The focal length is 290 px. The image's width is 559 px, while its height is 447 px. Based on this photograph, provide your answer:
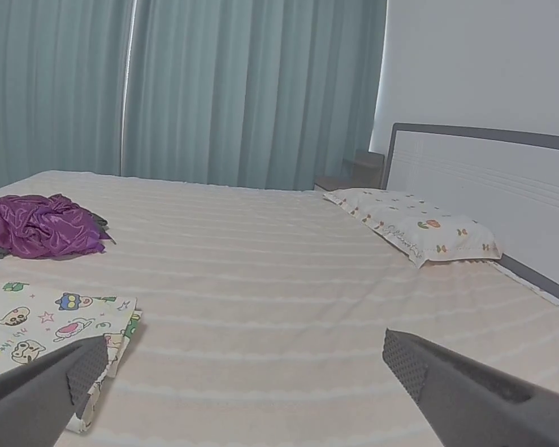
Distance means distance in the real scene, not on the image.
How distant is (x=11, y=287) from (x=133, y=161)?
146.0cm

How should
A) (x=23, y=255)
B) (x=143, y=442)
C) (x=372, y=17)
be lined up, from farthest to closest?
(x=372, y=17)
(x=23, y=255)
(x=143, y=442)

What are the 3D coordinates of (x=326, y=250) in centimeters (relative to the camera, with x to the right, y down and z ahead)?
(14.0, 7.8, 86.6)

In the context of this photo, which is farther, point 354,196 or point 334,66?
point 334,66

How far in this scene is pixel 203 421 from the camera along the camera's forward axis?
0.985ft

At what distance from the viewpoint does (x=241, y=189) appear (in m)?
1.500

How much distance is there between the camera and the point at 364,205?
3.996ft

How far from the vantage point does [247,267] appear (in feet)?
2.281

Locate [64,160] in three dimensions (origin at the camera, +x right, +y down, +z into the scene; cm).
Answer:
(-137.2, -38.4, 154.4)

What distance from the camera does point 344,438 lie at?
0.311m

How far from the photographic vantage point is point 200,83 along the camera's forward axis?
5.219 feet

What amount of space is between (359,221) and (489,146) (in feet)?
1.957

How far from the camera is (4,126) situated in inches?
53.86

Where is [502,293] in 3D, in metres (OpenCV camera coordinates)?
(0.613, 0.200, 0.708)

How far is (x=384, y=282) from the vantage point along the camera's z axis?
2.325 feet

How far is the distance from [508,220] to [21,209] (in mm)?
1466

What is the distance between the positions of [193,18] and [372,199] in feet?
4.749

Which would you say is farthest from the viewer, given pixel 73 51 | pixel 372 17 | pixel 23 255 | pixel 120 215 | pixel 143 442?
pixel 372 17

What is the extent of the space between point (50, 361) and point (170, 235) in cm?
78.5

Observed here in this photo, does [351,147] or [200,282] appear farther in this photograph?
[351,147]

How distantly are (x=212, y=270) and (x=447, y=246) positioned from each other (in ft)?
2.337

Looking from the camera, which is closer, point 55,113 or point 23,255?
point 23,255

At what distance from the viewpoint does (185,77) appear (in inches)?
61.38
